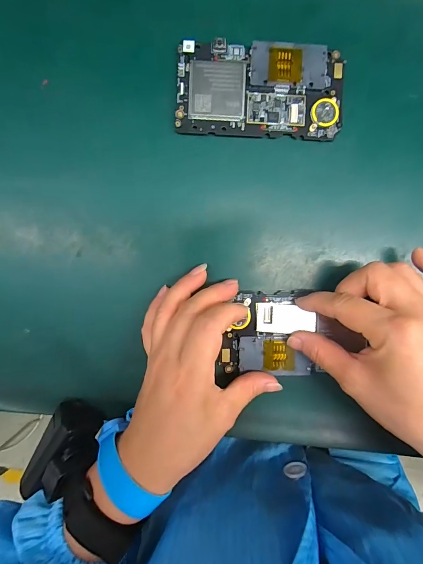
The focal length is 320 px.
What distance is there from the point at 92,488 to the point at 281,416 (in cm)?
14.7

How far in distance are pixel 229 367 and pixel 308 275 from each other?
0.321 ft

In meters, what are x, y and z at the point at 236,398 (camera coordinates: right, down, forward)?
(0.018, 0.084, 0.228)

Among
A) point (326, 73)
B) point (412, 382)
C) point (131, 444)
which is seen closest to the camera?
point (412, 382)

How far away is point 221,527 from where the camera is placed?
0.202 metres

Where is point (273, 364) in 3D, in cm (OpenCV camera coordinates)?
(4.9, 6.6, 25.1)

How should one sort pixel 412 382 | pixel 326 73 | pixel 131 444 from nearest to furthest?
pixel 412 382 → pixel 131 444 → pixel 326 73

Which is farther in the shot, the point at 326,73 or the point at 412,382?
the point at 326,73

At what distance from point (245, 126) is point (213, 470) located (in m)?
0.277

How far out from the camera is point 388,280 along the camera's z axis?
0.200 m

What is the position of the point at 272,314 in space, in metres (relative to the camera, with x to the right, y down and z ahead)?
(0.047, 0.025, 0.247)

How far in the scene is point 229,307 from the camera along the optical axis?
0.212 meters

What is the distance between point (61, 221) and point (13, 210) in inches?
1.56

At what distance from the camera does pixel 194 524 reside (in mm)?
205

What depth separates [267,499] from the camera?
22.6 centimetres

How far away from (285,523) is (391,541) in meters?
0.060

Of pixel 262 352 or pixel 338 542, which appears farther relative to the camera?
pixel 262 352

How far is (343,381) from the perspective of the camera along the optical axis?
20.7 cm

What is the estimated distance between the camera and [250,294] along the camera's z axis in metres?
0.249

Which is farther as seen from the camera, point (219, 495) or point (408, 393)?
point (219, 495)

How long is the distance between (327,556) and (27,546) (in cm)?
18.9

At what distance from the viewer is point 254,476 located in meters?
0.254

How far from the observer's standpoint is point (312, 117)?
241 millimetres
